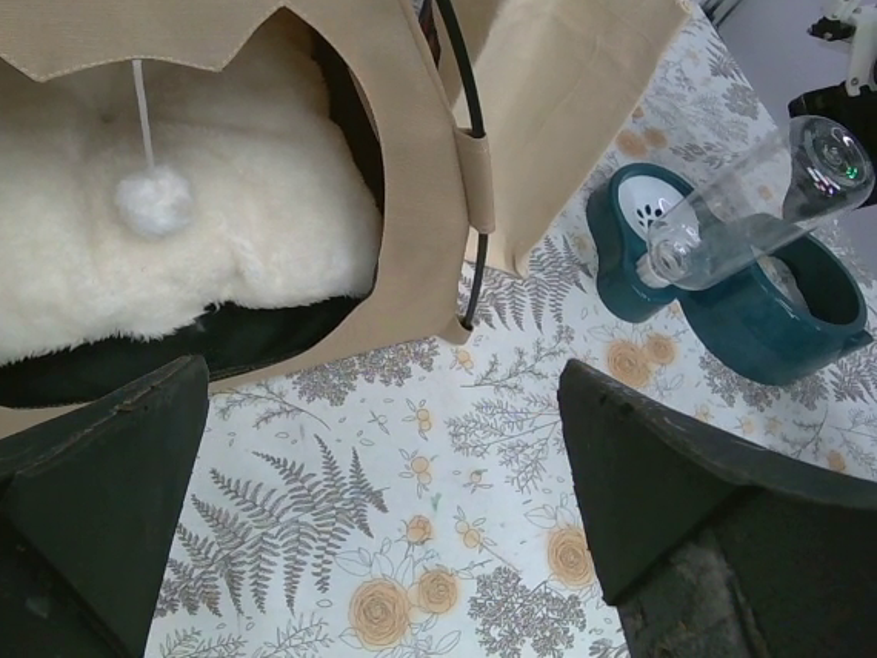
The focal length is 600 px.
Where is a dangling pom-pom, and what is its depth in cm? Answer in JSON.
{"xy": [154, 200], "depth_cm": 31.1}
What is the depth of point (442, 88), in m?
0.29
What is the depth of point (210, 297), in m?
0.37
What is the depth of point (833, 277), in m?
0.57
